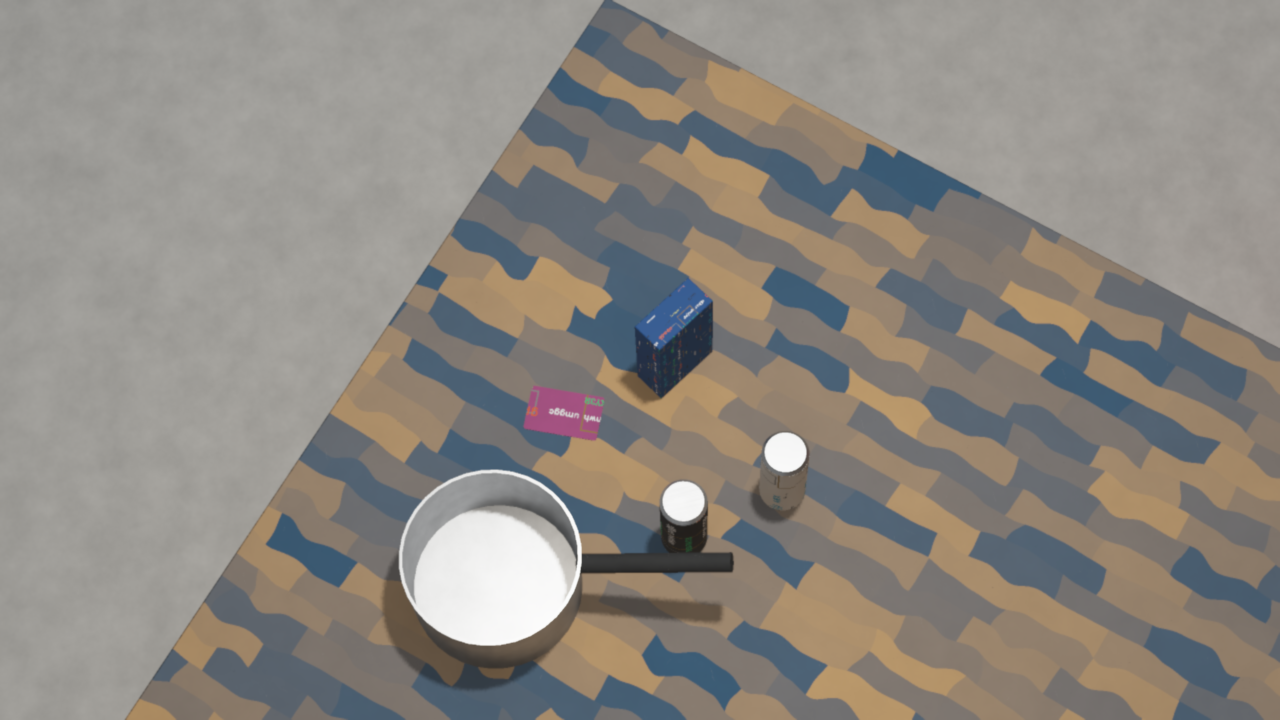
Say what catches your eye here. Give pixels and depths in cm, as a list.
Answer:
- can (783, 470): 307.6 cm
- pot (508, 568): 317.8 cm

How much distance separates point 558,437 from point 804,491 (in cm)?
29.3

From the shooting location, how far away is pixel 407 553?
10.194ft

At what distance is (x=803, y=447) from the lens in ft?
10.120

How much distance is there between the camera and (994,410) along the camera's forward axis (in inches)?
127.44

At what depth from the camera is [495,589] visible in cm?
317.0

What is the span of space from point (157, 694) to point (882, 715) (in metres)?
0.812

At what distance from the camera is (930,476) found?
321.0 centimetres

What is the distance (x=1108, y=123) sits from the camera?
165.11 inches

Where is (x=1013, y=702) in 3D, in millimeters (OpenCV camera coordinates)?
(416, 381, 3116)

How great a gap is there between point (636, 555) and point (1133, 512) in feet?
1.915

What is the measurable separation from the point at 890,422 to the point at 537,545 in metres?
0.432

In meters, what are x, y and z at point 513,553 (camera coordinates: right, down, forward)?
(-0.144, 0.220, 3.184)

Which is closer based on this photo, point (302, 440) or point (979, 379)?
point (979, 379)

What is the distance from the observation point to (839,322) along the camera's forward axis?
3.279 m

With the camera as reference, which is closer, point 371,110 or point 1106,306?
point 1106,306

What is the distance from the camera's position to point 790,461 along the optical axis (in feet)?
10.102
